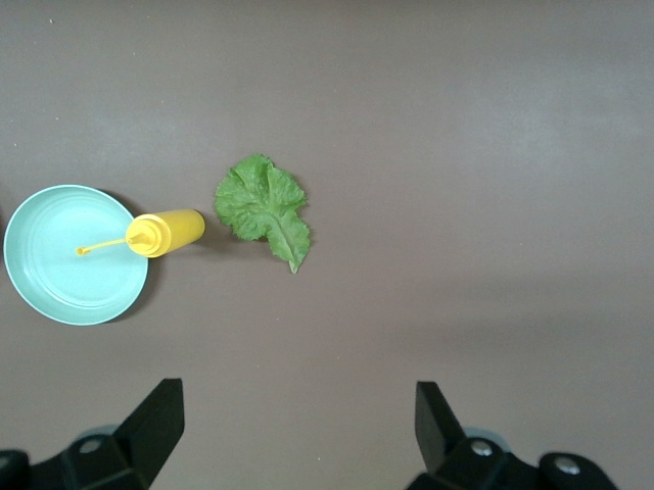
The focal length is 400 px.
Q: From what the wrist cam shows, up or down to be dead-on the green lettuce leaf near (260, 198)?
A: In the camera picture, the vertical way to aim at the green lettuce leaf near (260, 198) is up.
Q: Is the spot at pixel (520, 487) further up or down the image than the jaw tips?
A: In the image, the spot at pixel (520, 487) appears further down.
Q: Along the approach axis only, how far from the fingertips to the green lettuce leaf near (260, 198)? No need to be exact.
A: The along-axis distance from the fingertips to the green lettuce leaf near (260, 198) works out to 397 millimeters.
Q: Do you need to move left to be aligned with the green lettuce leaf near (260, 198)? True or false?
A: true
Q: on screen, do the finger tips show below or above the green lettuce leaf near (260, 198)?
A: In the frame, the finger tips are below the green lettuce leaf near (260, 198).
